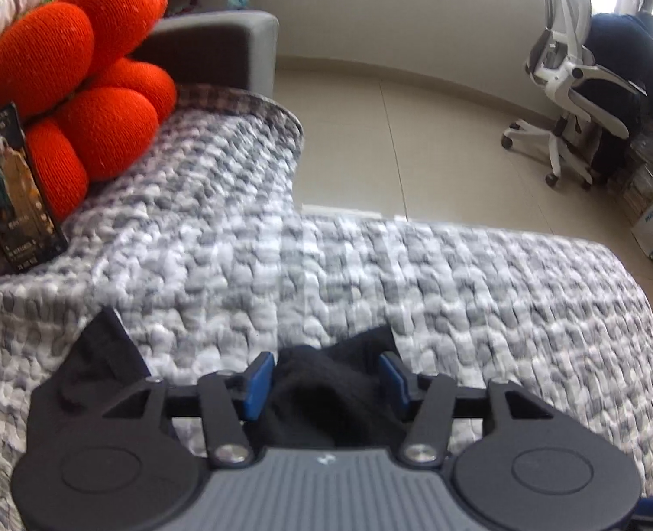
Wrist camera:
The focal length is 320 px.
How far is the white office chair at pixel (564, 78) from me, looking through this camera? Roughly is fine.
Roughly 0.88 m from the viewpoint.
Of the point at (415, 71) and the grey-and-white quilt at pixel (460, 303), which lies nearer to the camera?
The grey-and-white quilt at pixel (460, 303) sits closer.
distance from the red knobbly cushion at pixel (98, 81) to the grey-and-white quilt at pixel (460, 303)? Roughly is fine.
Somewhere around 0.47 m.
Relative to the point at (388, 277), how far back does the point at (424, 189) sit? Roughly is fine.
That's about 0.79 m.
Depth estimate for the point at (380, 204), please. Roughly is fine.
Close to 0.94 m.
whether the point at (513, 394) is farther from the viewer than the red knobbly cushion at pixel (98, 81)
no
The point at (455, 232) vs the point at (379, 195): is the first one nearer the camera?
yes
